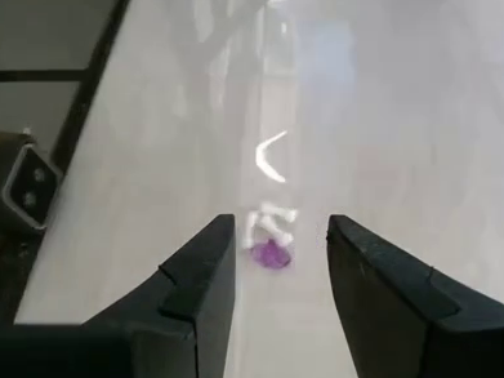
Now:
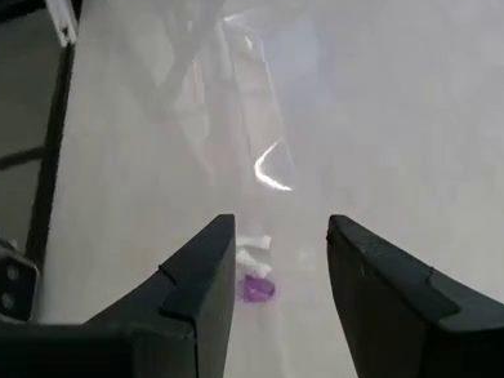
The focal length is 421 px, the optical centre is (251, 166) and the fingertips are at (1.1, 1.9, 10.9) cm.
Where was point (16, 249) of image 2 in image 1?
[44, 153]
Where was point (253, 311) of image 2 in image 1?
[268, 280]
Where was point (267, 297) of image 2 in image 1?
[283, 266]
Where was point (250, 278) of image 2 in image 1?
[273, 242]
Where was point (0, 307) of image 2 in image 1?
[22, 203]
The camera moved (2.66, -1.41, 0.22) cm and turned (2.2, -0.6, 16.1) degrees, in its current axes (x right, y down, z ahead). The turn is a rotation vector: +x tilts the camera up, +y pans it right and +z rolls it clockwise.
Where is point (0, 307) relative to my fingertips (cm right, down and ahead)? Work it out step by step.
Same point in image 1: (22, 203)
Lens distortion: small
Without the rotation = (22, 203) rotated by (-2.2, 0.6, -16.1) degrees = (48, 281)
Parallax in x = 48 - 0 = 48 px
Pixels from centre = 48 - 251 = -203 px
Depth = (focal length * move right - pixels from centre * move ahead) / parallax = (421 * 2.66 - (-203) * 0.22) / 48 = (1119.86 - (-44.66)) / 48 = 1164.52 / 48 = 24.3 cm
Right of the camera ≈ -14.7 cm
Down from the camera ≈ 8.2 cm
Offset = (right, down, depth) - fingertips = (-14.7, 8.2, 24.3) - (1.1, 1.9, 10.9) = (-15.8, 6.3, 13.4) cm
Would the fingertips close on that exact spot? no
